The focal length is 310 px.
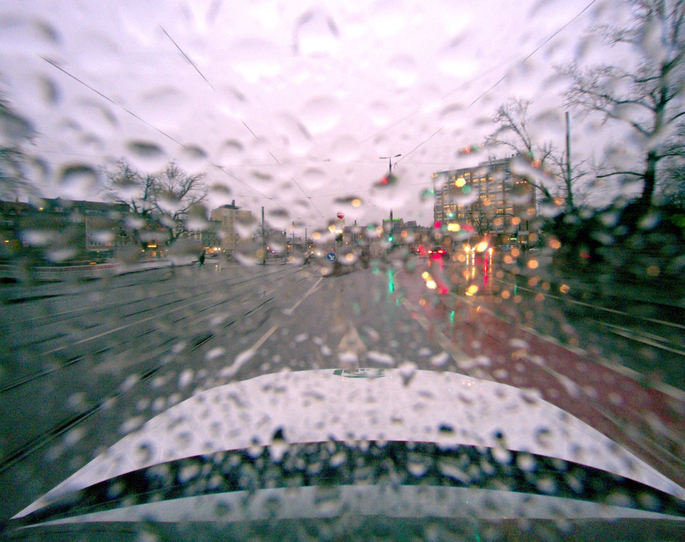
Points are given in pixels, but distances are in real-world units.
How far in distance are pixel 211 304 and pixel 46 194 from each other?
22.8 m

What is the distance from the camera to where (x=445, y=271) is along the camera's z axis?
145ft

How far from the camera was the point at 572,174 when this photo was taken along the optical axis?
931 inches

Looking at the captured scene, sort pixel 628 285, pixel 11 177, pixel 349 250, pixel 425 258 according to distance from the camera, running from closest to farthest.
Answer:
pixel 628 285 < pixel 349 250 < pixel 11 177 < pixel 425 258

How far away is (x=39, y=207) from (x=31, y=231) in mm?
1726

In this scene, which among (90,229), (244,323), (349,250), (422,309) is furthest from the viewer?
(90,229)

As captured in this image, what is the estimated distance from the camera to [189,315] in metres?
8.21

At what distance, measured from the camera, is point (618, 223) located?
1294 cm

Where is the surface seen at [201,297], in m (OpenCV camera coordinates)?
(-5.00, 0.92, 11.50)

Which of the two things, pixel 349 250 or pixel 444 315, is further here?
pixel 349 250

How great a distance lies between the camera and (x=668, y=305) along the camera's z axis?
8.12 meters

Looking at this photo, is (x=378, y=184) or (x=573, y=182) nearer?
(x=378, y=184)

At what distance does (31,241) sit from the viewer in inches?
912

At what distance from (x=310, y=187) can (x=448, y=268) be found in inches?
1109

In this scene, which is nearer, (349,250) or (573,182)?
(349,250)

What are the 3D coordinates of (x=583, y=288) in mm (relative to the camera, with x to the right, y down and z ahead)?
(9197, 638, 11695)

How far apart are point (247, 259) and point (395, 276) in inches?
1899

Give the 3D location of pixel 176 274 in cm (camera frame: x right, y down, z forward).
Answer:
(-2175, 35, 4257)

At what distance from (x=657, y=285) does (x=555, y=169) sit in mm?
22564

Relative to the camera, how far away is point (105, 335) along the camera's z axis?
253 inches

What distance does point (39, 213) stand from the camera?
2320 cm

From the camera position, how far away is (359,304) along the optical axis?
18.9 metres

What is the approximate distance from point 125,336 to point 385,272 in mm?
14108
